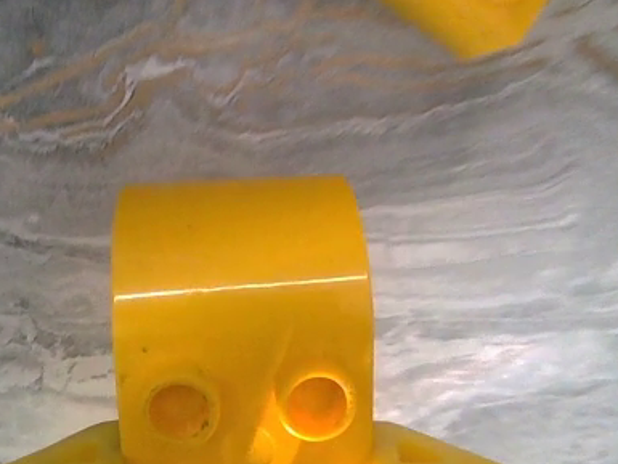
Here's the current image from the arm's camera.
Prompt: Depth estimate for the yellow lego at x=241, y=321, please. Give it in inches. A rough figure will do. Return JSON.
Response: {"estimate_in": 3}

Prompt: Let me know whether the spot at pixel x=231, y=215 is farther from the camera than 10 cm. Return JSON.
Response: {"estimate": false}

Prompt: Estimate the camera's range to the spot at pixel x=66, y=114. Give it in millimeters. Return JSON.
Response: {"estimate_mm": 102}

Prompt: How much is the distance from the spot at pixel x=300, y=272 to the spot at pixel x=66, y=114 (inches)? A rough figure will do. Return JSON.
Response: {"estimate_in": 2}

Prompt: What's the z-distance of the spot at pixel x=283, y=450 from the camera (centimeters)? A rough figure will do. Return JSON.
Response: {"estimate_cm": 8}

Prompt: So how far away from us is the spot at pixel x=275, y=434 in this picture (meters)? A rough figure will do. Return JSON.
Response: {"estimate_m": 0.08}

